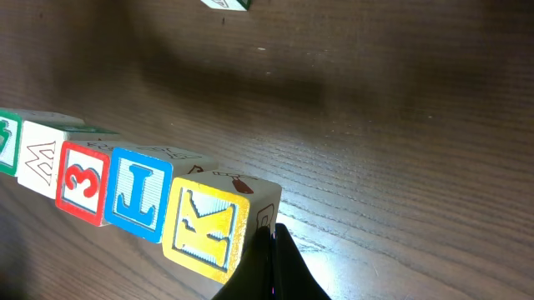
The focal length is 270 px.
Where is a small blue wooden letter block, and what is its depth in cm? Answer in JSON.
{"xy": [139, 173], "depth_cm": 10.2}
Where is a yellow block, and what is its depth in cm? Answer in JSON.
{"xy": [204, 227], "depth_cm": 8.5}
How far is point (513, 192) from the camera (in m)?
0.148
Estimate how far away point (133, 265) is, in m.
0.241
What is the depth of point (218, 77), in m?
0.200
